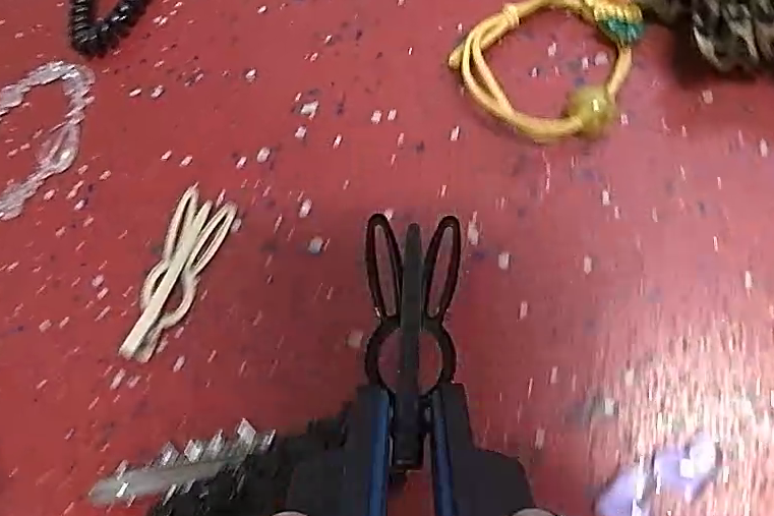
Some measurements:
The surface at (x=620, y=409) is 0 mm above the tabletop.
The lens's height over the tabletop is 164 mm.
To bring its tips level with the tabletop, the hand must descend 34 mm.
